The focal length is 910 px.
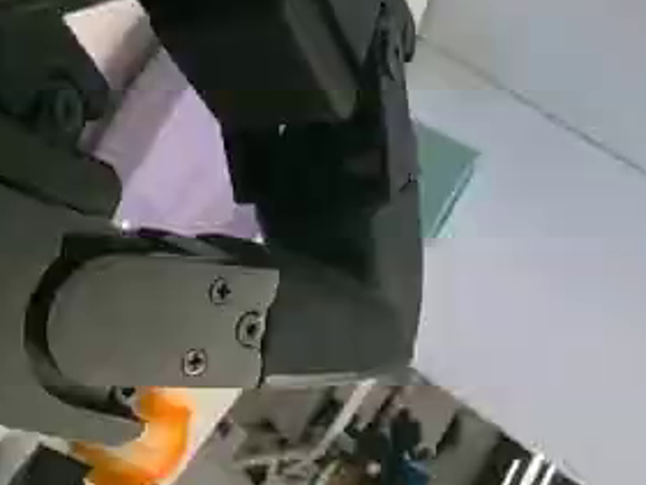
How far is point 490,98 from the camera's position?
0.697 m

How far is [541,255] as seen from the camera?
2.494ft

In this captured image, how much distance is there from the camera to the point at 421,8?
677 mm

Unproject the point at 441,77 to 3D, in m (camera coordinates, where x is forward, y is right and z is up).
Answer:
(0.712, 0.093, 0.130)

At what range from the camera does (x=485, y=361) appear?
0.876 m

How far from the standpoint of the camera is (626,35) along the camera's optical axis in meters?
0.602

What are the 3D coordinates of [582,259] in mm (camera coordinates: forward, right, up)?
(739, 206, -13)

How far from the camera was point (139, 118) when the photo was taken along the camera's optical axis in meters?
0.302

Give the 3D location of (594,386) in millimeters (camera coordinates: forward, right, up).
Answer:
(811, 234, -124)

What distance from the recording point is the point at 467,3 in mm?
660

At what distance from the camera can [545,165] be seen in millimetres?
706

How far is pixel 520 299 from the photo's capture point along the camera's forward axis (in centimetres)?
80.3
